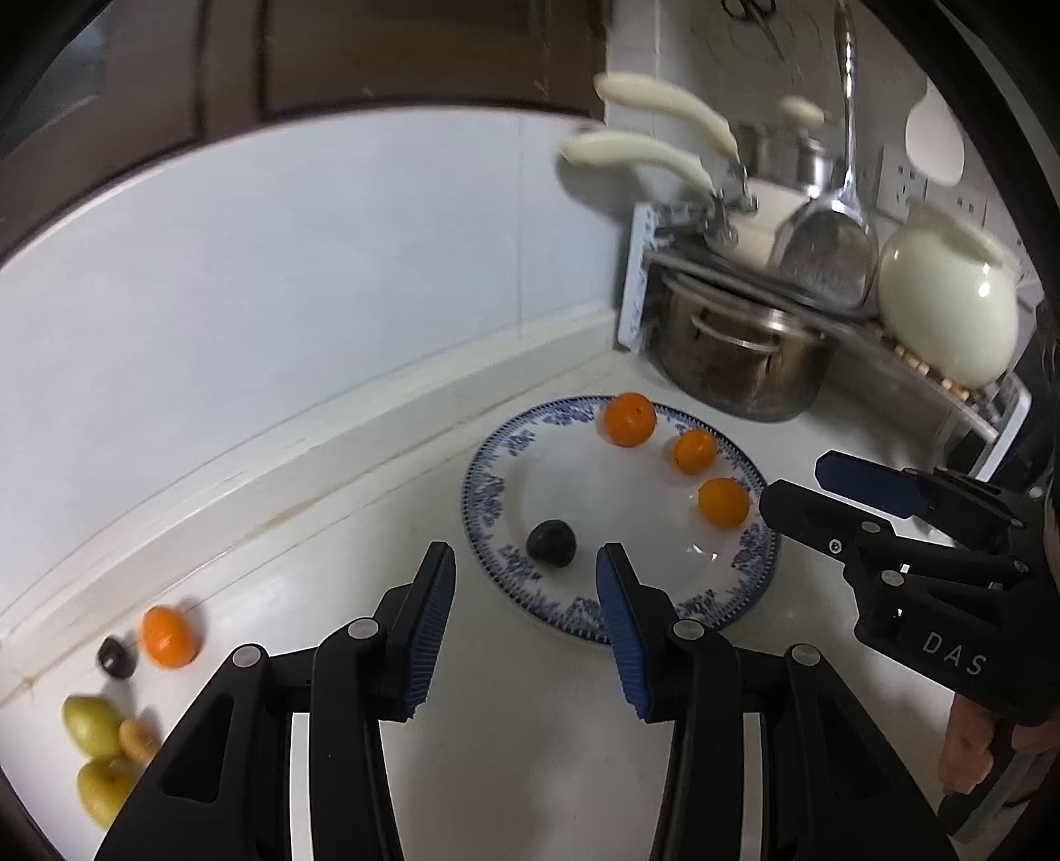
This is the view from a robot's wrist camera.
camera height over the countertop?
20.4 cm
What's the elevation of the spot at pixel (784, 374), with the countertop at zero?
5.8 cm
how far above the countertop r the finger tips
9.2 cm
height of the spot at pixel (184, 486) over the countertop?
5.5 cm
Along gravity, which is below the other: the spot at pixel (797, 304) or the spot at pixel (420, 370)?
The spot at pixel (420, 370)
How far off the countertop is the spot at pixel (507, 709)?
0.0 cm
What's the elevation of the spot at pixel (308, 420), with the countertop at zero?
5.5 cm
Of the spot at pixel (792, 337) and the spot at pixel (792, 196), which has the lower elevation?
The spot at pixel (792, 337)
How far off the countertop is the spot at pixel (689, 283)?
10.9 cm
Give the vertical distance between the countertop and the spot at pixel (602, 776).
0.0 cm
